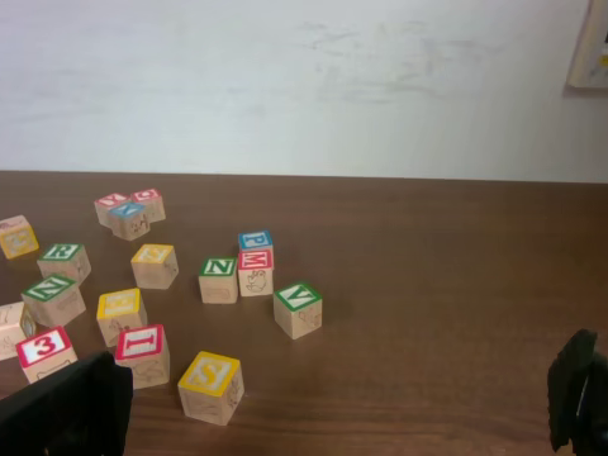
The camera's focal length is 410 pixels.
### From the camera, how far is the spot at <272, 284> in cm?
38.2 cm

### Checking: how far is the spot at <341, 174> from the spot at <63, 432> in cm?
57.3 cm

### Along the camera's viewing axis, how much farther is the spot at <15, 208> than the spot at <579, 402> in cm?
45.6 cm

